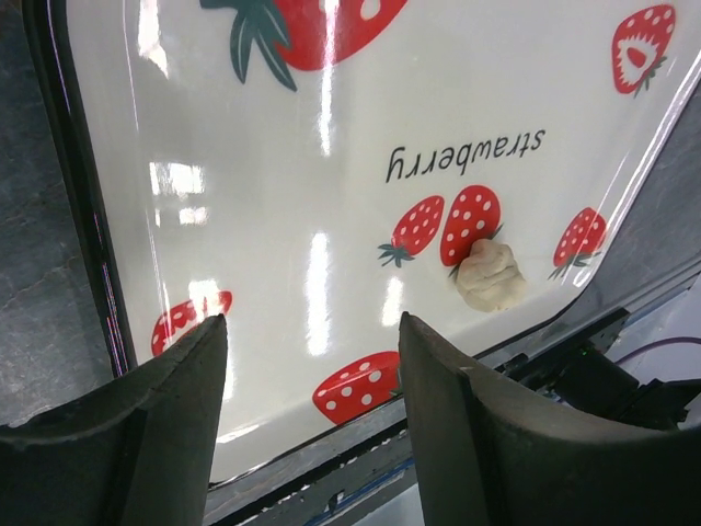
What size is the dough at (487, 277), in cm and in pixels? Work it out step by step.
True size ≈ 4.0 cm
Opposite edges: (473, 246), (502, 309)
Size in the image = √((502 - 473)² + (309 - 246)²) = 69 px
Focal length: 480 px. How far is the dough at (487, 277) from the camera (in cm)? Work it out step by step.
Distance from the camera = focal length · true size / size in the image = 480 · 4.0 / 69 = 27.8 cm
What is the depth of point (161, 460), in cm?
8.4
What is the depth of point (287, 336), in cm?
23.3
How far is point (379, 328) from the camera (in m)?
0.27
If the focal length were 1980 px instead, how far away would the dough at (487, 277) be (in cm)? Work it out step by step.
Distance from the camera = focal length · true size / size in the image = 1980 · 4.0 / 69 = 114.8 cm
